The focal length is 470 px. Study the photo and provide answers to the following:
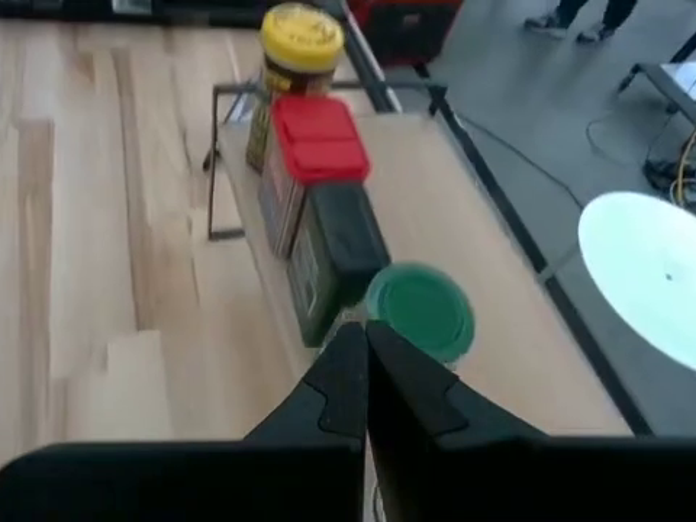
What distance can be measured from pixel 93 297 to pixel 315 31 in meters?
0.302

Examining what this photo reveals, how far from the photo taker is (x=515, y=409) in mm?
295

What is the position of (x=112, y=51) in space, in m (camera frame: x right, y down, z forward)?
(-0.309, -0.275, 0.602)

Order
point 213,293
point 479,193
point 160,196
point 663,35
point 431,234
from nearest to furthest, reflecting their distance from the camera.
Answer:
1. point 431,234
2. point 479,193
3. point 213,293
4. point 160,196
5. point 663,35

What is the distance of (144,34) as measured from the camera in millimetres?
638

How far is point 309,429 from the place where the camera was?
0.197 ft

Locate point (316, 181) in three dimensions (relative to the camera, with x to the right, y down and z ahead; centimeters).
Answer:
(-1.7, -4.2, 25.0)

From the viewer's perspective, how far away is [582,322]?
1681mm

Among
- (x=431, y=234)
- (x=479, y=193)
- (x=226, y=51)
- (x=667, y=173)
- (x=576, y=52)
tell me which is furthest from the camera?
(x=576, y=52)

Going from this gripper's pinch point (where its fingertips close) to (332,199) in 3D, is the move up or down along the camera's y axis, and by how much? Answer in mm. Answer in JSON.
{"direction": "up", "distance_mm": 50}

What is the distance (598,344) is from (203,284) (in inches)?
61.46

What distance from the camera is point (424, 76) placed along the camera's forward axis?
7.518ft

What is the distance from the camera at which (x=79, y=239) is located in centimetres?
44.1

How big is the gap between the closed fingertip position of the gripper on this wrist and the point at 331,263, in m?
0.114

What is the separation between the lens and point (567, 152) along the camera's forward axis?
7.323 feet

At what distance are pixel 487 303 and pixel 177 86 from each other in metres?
0.483

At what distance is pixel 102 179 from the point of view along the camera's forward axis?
487mm

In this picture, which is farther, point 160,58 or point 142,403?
point 160,58

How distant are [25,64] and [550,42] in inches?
116.11

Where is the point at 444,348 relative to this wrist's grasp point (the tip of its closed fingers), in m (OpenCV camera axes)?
(0.031, 0.013, 0.068)

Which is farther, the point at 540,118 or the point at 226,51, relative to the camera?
the point at 540,118

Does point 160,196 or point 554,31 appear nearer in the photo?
point 160,196

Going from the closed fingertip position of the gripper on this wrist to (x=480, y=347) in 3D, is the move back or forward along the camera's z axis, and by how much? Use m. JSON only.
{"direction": "forward", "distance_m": 0.205}

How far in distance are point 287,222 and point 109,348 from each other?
0.741 ft

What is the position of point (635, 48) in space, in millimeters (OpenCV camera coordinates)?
(1805, -1335, 3055)

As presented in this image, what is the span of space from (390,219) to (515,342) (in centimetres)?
12.2

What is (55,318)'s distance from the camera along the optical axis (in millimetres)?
394
